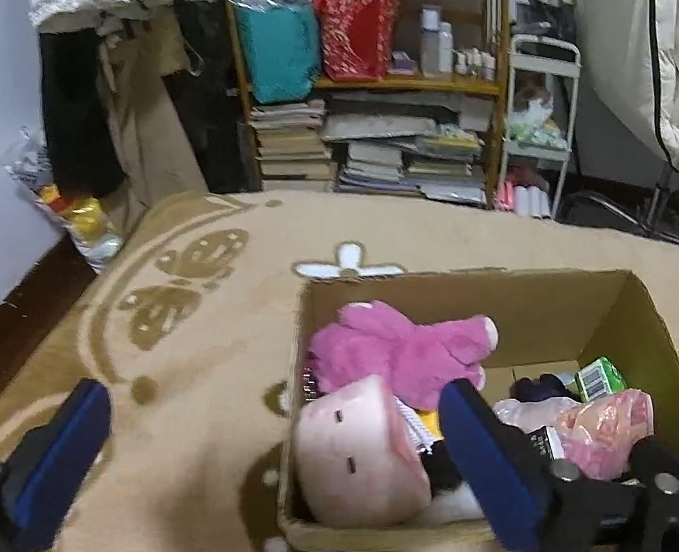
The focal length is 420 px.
Distance (the magenta plush at (389, 353), the surface at (534, 436)) (inches): 3.9
farther target (the surface at (200, 392), the surface at (465, 181)): surface at (465, 181)
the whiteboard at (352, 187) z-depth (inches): Not in this picture
the box at (517, 299) → the surface at (204, 428) length (inches): 9.6
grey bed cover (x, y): Not in the image
the surface at (587, 261) ↔ the surface at (505, 239) distance (inches): 4.3
